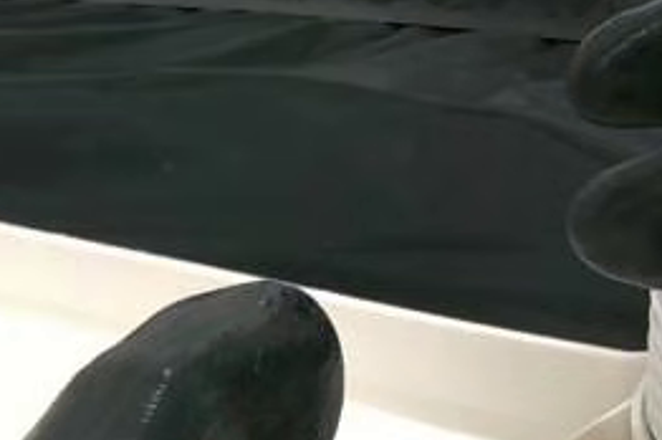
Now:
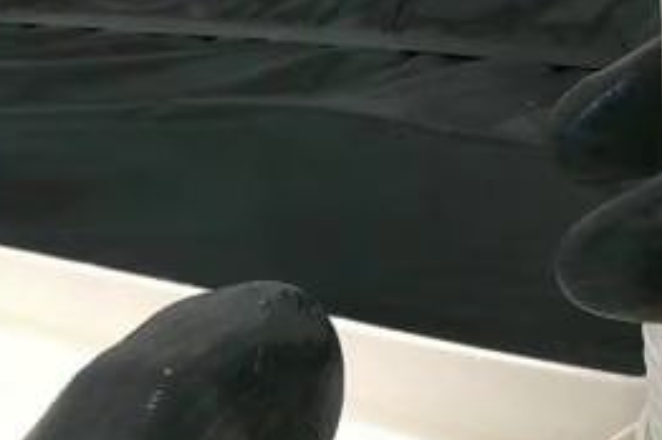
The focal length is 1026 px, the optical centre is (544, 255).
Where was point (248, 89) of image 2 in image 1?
[231, 60]
